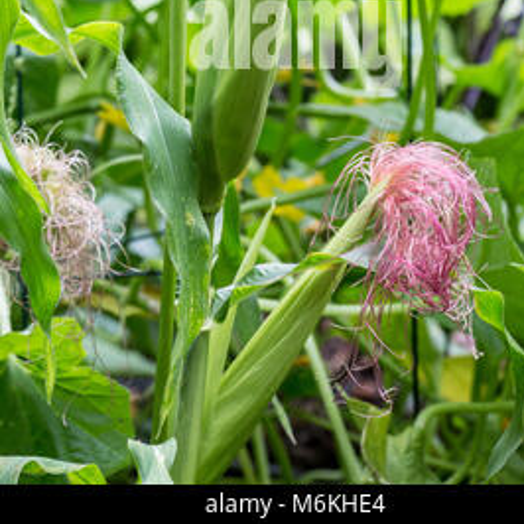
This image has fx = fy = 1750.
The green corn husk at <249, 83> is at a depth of 0.895 m.
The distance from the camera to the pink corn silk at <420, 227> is 0.942 m.
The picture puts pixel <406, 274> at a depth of 0.934 m.
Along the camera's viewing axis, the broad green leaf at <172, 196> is 0.882 m out.
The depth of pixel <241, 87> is 0.896 m.
